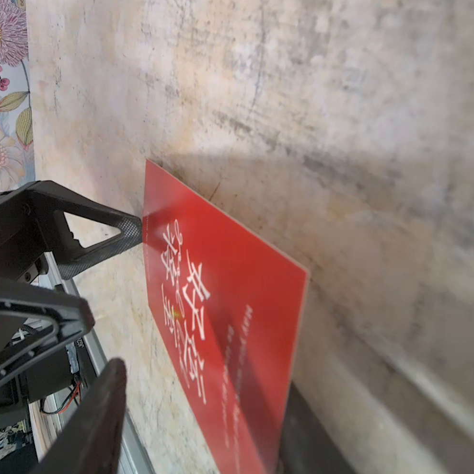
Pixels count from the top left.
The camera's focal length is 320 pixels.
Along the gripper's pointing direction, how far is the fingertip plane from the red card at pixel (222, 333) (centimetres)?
0.7 centimetres
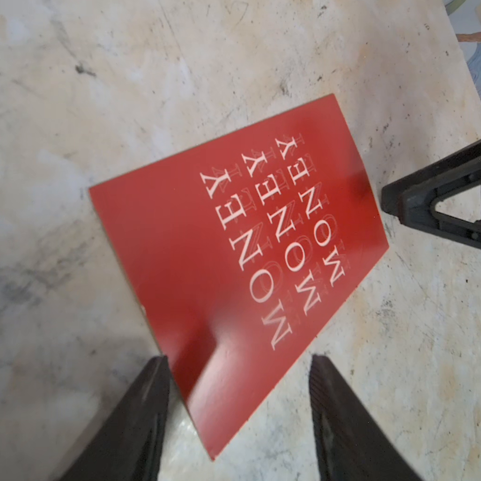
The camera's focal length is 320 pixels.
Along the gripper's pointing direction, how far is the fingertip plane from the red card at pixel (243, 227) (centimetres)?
4.6 centimetres
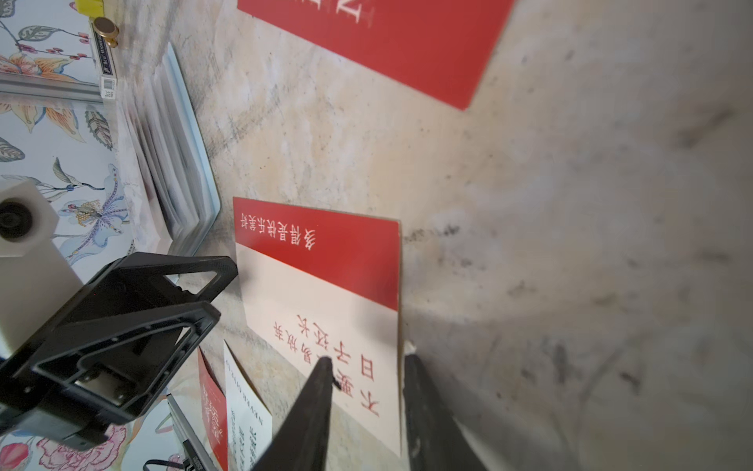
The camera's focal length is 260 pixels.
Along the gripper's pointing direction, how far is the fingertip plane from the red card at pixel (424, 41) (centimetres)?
2.6 centimetres
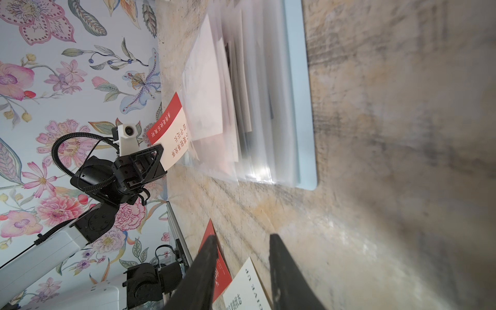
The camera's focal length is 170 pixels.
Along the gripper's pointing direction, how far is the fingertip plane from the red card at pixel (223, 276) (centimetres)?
9.6 centimetres
